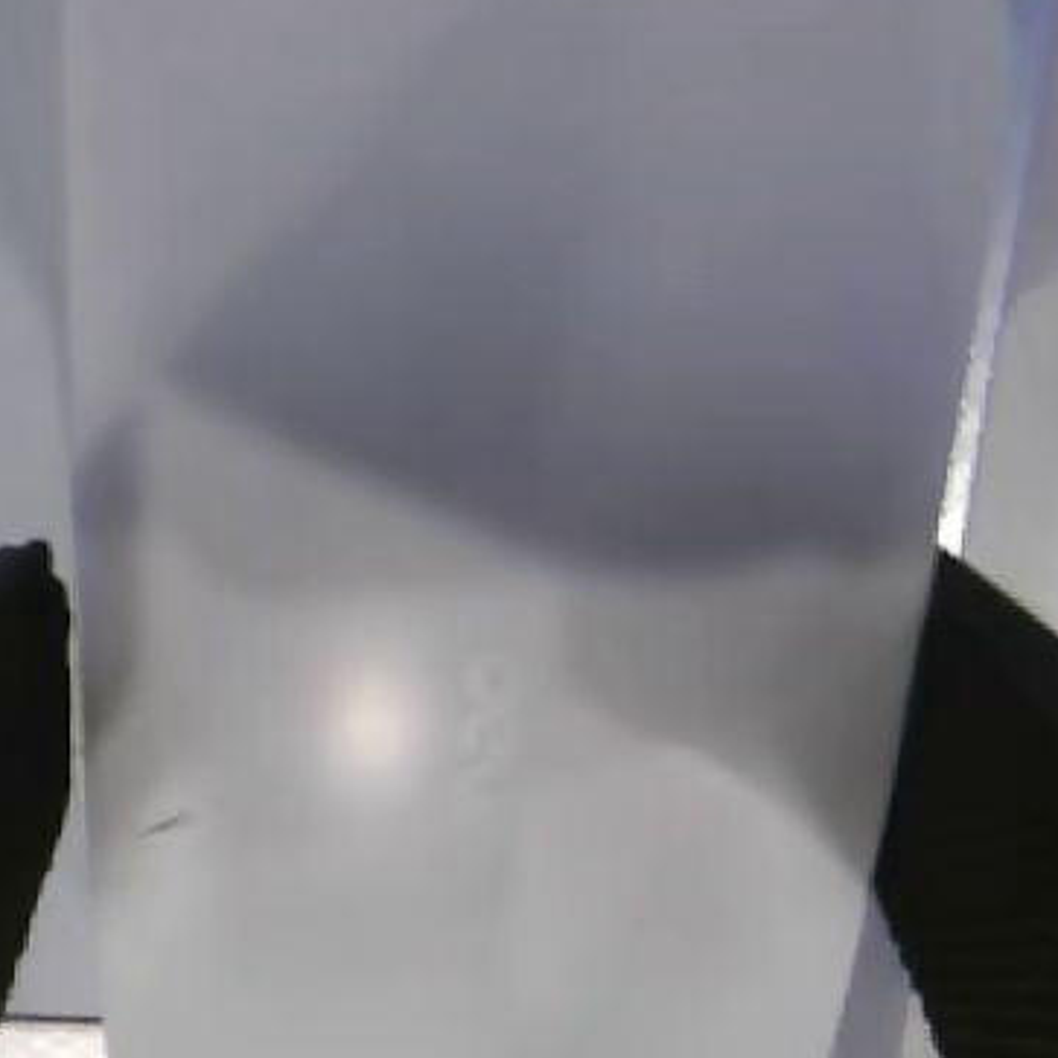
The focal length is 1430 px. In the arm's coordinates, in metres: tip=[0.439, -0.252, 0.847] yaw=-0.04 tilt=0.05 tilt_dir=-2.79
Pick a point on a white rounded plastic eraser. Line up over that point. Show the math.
White rounded plastic eraser: at (517, 415)
Where the gripper would land: (450, 628)
Error right in the image ≈ 0.005 m
Error up in the image ≈ 0.028 m
Image right, in the arm's axes = (cos(yaw), sin(yaw)) = (cos(-0.04), sin(-0.04)) = (0.999, -0.040)
Image up, in the arm's axes = (-sin(yaw), cos(yaw)) = (0.040, 0.999)
Move = error right * image right + error up * image up = 0.005 * (0.999, -0.040) + 0.028 * (0.040, 0.999) = (0.006, 0.028) m
New position = tip + move = (0.439, -0.252) + (0.006, 0.028) = (0.445, -0.224) m
Length of the move = sqrt(0.006^2 + 0.028^2) = 0.029 m
Lined up already (within 0.02 m)? 0.029 >= 0.02, so no
